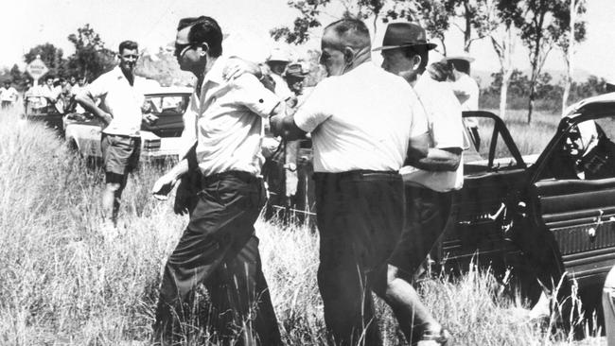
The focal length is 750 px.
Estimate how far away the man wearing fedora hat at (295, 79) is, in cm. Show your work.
Opposite edges: (296, 62), (296, 95)
Real size ≈ 36.6 cm
Size in pixels = 95 − 62 = 33 px
Distance from the camera = focal length × real size ÷ size in pixels = 750 × 36.6 ÷ 33 = 831.8 cm
